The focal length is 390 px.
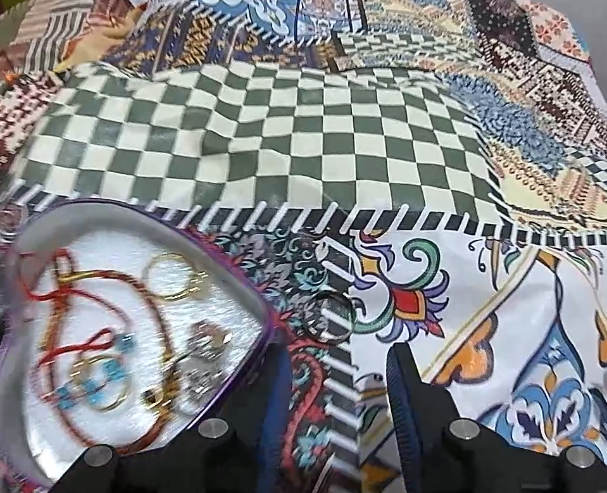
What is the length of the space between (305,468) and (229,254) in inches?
3.54

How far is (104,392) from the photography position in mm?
104

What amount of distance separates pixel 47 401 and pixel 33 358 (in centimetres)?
1.6

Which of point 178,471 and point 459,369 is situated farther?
point 459,369

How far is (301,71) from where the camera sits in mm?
229

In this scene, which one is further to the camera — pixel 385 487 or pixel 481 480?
pixel 385 487

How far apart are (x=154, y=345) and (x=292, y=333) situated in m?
0.05

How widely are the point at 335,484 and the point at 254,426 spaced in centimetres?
5.6

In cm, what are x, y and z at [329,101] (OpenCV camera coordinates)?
(1.3, -7.8, 20.0)

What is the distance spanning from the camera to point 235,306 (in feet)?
0.41

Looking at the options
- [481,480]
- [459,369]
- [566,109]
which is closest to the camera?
[481,480]

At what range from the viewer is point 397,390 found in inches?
3.79

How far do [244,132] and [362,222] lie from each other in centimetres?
7.5

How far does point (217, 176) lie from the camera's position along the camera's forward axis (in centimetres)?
17.3

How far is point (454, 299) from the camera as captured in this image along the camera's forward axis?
0.15 metres

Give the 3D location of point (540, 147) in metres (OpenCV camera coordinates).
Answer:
(0.172, -0.075, 0.242)

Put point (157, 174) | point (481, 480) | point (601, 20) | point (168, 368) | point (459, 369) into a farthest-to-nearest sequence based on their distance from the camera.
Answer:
point (601, 20)
point (157, 174)
point (459, 369)
point (168, 368)
point (481, 480)

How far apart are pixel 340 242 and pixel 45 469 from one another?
0.462 ft

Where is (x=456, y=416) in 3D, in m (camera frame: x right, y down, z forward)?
(0.035, 0.040, 0.080)

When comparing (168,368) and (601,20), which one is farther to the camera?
(601,20)

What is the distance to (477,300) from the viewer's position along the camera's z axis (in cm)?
14.9

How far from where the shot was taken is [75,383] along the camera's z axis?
0.340 ft

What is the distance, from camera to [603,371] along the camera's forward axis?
148 mm
